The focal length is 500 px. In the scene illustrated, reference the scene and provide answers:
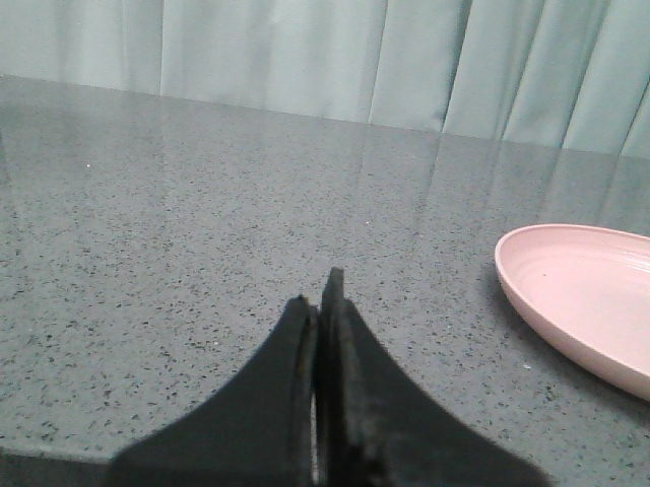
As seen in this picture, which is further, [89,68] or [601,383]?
[89,68]

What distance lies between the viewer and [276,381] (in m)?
0.079

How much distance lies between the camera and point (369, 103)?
758 mm

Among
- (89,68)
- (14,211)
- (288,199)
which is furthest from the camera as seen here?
(89,68)

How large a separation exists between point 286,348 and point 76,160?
43.0 cm

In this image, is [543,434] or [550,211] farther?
[550,211]

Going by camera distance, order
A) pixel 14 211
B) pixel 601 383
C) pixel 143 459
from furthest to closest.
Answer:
pixel 14 211 > pixel 601 383 > pixel 143 459

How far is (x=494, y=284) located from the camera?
0.332m

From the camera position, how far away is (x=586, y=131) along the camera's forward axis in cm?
77.8

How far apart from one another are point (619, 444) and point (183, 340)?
0.200m

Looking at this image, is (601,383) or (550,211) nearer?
(601,383)

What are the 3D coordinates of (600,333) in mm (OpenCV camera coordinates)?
(157, 64, 287)

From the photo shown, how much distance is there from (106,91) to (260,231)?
505 mm

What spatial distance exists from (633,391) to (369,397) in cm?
21.2

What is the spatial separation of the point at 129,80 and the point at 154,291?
0.574 meters

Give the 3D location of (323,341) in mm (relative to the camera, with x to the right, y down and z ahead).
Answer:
(-1, 28, 115)

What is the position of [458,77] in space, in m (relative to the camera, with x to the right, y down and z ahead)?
(0.196, -0.212, 0.738)

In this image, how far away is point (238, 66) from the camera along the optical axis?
0.741m

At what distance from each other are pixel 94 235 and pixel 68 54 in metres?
0.538

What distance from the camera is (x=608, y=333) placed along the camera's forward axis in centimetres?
28.8

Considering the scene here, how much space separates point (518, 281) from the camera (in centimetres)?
33.0

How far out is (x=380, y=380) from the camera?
0.081 m

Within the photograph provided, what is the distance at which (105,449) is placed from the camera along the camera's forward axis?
18.2 cm
